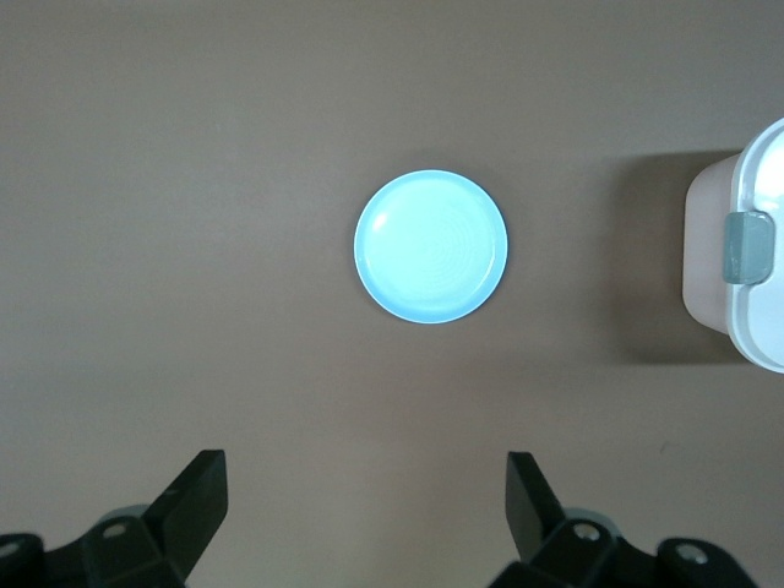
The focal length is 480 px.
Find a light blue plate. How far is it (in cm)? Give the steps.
Location: (429, 246)
Endpoints: (431, 170), (431, 324)
Apparent size = 324 − 170 = 154 px
Actual size ≈ 18.7 cm
Distance = focal length × actual size / apparent size = 480 × 18.7 / 154 = 58.3 cm
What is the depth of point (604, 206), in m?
0.58
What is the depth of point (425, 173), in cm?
56.9
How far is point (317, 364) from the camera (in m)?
0.62
